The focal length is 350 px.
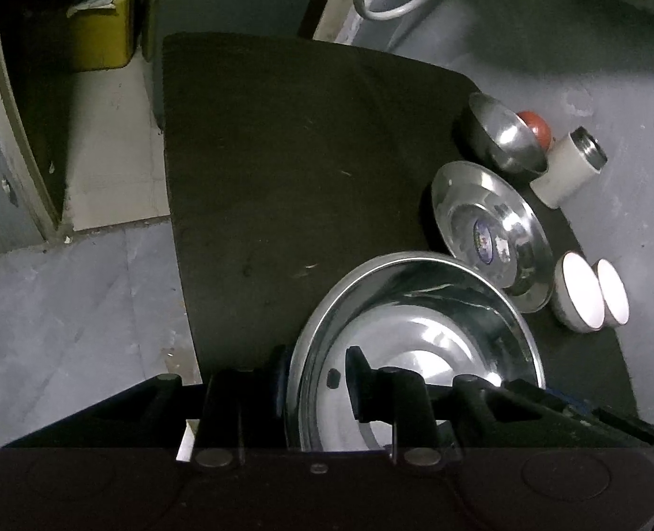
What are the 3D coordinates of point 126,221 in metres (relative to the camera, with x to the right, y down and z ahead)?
(-0.624, -0.140, 0.972)

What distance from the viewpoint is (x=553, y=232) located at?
388 millimetres

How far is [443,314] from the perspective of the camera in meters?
0.218

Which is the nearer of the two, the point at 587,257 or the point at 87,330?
the point at 587,257

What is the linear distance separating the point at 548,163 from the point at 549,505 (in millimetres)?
431

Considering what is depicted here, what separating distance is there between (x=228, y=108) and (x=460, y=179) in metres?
0.225

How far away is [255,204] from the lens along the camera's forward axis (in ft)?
0.813

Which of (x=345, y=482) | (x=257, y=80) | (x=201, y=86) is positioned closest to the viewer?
(x=345, y=482)

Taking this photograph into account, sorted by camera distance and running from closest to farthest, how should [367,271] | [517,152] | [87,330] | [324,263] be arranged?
[367,271]
[324,263]
[517,152]
[87,330]

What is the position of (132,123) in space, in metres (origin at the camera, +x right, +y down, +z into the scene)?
(-0.740, -0.546, 1.131)

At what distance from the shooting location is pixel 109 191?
0.988 meters

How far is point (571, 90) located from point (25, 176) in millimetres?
1126

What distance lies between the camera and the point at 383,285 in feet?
0.657

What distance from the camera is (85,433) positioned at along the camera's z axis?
0.057 meters

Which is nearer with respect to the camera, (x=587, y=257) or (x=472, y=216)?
(x=472, y=216)

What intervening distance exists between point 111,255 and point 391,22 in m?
0.971

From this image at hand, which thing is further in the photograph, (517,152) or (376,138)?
(517,152)

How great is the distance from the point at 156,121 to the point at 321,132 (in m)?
1.142

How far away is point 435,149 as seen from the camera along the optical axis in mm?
362

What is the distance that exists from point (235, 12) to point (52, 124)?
84.8 cm

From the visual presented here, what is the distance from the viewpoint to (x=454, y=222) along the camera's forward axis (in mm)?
309

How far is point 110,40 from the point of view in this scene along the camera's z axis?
106.6cm

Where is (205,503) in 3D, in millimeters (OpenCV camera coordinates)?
(-19, 37, 44)
